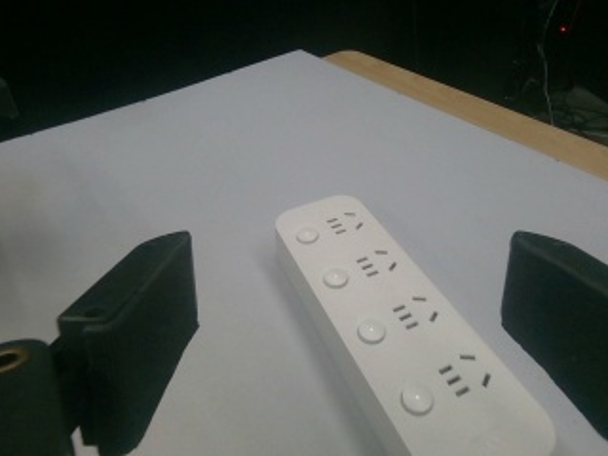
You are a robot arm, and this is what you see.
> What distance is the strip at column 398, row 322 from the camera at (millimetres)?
Maybe 228mm.
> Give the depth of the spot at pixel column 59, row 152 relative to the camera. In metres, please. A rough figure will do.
The camera is 0.43m from the spot at pixel column 59, row 152.
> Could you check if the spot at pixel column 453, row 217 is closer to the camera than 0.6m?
Yes
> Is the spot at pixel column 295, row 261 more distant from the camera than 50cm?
No
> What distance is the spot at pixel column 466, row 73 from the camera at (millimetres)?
Maybe 1729mm.
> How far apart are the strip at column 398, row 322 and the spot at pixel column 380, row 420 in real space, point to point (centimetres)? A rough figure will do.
Around 5cm, point to point.
